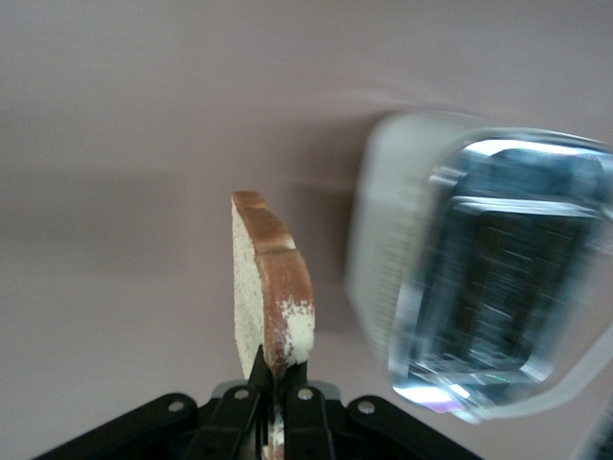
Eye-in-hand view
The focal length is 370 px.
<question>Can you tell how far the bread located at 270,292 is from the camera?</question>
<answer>5.1 inches</answer>
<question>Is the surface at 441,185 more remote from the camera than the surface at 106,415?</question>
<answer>No</answer>
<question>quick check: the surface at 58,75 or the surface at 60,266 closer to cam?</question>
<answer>The surface at 58,75</answer>
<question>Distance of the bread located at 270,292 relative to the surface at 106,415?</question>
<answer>20.4 inches</answer>
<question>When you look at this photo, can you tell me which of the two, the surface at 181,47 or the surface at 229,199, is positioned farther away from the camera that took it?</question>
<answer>The surface at 229,199</answer>
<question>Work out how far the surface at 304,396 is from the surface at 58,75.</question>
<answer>15.3 inches</answer>
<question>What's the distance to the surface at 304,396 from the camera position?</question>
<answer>4.6 inches</answer>
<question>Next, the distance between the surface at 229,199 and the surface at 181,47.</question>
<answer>6.3 inches</answer>
